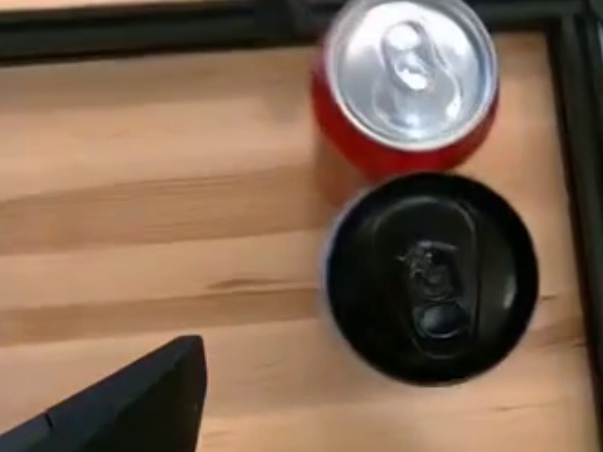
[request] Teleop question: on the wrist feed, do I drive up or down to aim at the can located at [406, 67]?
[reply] up
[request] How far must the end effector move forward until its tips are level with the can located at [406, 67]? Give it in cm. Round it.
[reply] 10
